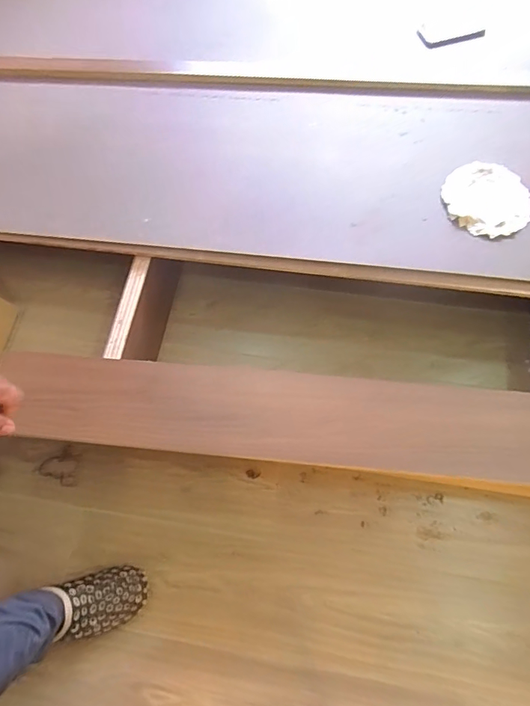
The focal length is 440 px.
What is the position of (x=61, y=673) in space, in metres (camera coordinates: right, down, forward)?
(-0.390, 0.614, 0.858)

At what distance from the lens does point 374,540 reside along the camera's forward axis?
903 millimetres

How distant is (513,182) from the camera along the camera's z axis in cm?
90.3

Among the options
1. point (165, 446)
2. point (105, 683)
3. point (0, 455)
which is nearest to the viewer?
point (165, 446)

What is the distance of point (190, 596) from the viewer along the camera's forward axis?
887 mm

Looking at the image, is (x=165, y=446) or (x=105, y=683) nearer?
(x=165, y=446)

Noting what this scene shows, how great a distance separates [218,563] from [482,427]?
0.583 m

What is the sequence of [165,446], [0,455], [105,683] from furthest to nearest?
[0,455] → [105,683] → [165,446]

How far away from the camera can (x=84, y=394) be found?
795 millimetres

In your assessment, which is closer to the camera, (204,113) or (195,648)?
(195,648)

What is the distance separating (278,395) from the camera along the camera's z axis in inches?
30.57

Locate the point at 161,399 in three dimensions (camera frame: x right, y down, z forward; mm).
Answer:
(-184, 83, 785)

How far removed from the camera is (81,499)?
3.184ft

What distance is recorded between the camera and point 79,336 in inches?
44.39

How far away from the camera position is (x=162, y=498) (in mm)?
955

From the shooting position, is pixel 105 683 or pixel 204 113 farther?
pixel 204 113

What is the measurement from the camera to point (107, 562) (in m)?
0.920

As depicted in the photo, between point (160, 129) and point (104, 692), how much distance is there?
1.245 metres

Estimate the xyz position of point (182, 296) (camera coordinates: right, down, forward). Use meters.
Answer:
(-0.210, -0.145, 1.116)

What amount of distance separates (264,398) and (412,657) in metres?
0.566

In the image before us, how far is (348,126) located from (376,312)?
0.440 m

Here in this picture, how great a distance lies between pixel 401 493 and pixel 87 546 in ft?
2.209

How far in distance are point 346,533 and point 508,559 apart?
0.321 metres
